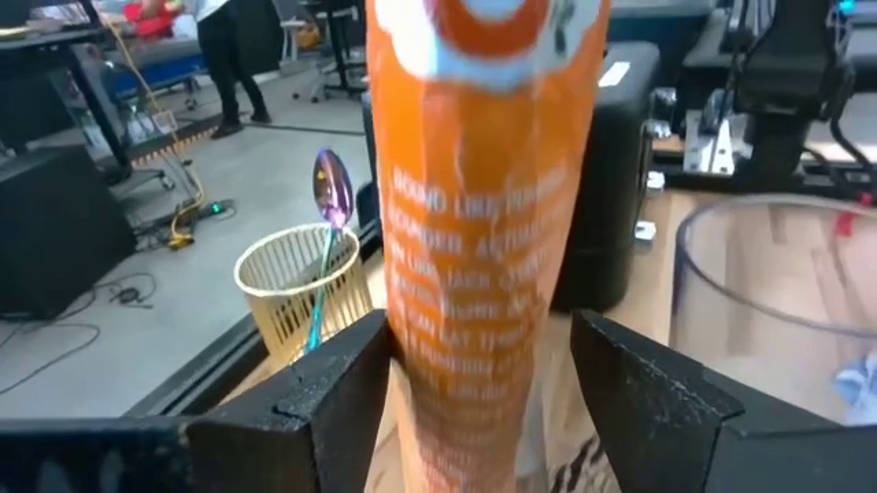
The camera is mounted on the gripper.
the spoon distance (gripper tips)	0.214 meters
